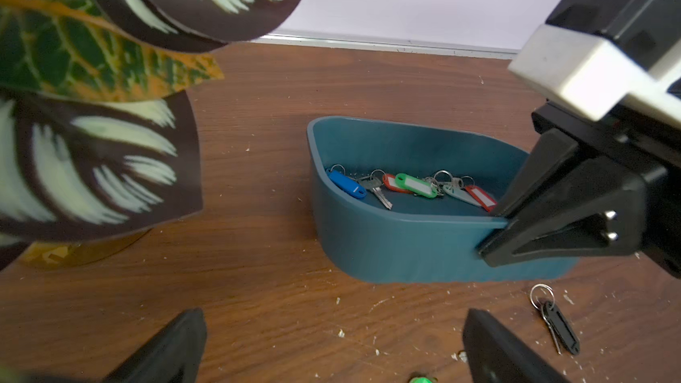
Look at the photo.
Operator: Is the gripper going to be short of the green-tagged key even after moving 40 centimetres in the direction it points? Return a boolean.
Robot: False
Operator: How much farther forward along the approach axis is the dark teal storage box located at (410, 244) than the fingertips? Reply in plain English.
Robot: Roughly 6.3 centimetres ahead of the tips.
Operator: Which side of the fingers is the dark teal storage box on, and how far over? Reply in plain English.
Robot: Looks like 4.9 centimetres to the right.
Operator: lateral delta fingertips to the green-tagged key
Reply in plain English.
Robot: 8.5 centimetres to the right to line up with the green-tagged key.
